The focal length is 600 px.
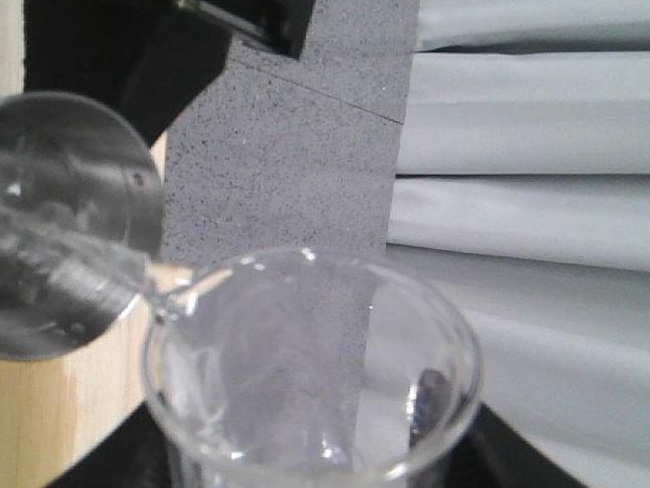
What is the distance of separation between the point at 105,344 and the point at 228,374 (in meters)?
0.24

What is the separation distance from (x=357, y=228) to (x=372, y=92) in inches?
4.82

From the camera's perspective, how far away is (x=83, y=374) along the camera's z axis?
0.31 m

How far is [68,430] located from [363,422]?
23.8 centimetres

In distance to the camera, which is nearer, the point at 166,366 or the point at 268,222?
the point at 166,366

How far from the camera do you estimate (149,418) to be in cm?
9.4

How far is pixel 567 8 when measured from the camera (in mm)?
518

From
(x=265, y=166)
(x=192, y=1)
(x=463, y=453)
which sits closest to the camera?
(x=463, y=453)

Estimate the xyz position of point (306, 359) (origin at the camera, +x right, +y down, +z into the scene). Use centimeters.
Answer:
(-0.4, 2.2, 11.7)

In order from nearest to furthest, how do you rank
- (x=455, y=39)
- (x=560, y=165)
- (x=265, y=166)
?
(x=265, y=166) < (x=560, y=165) < (x=455, y=39)

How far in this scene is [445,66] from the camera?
583mm

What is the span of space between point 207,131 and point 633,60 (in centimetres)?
34.6

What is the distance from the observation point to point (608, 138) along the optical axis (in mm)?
500

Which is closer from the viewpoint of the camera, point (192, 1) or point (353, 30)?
point (192, 1)

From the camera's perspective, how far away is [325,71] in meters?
0.48

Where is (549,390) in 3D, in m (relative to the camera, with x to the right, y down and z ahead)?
(0.194, 0.127, 0.531)

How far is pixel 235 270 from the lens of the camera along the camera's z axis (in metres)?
0.10

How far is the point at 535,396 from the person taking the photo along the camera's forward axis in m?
0.54

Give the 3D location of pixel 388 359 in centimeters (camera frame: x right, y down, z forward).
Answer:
(1.2, 2.2, 11.6)

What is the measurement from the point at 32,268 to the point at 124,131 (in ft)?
0.11

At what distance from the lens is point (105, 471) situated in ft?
0.26

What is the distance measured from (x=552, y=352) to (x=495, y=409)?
87mm

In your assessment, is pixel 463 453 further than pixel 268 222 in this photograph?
No
